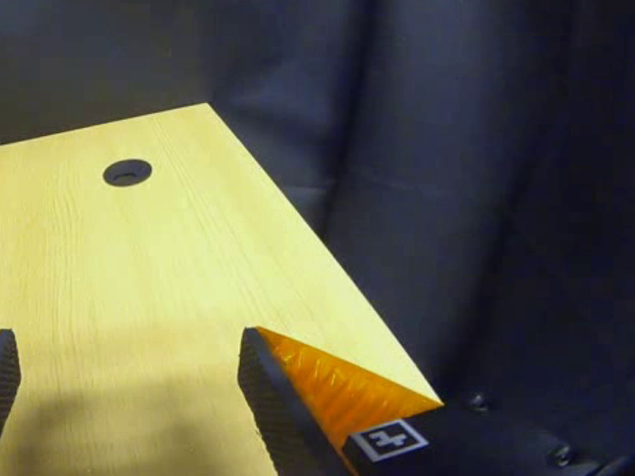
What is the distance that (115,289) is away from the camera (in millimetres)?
311

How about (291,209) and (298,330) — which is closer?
(298,330)

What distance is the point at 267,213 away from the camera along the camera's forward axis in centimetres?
40.2

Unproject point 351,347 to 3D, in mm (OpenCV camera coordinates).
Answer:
(29, 82, 294)

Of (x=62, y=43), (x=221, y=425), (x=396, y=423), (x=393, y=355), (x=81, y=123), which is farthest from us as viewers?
(x=81, y=123)

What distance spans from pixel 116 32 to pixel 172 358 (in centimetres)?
41.5

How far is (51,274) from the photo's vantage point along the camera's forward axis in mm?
309

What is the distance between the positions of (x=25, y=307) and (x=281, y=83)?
18.44 inches

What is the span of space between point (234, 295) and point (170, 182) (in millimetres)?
179

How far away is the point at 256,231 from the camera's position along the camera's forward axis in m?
0.381

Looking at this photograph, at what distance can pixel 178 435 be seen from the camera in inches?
9.17

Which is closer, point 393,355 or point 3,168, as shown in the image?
point 393,355

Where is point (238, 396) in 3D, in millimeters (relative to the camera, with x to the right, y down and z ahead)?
(-38, 112, 260)

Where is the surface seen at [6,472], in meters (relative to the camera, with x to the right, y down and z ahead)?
(-0.148, 0.170, 0.181)

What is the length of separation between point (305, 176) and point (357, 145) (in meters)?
0.112

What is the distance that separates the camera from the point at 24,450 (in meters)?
0.197

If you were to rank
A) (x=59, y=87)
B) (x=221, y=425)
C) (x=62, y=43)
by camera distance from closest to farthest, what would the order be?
1. (x=221, y=425)
2. (x=62, y=43)
3. (x=59, y=87)

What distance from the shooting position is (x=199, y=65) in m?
0.519

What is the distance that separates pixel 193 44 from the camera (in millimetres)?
490

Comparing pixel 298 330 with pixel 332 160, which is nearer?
pixel 298 330

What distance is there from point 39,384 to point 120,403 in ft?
0.186

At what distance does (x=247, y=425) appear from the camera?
245 mm

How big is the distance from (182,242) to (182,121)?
249 mm
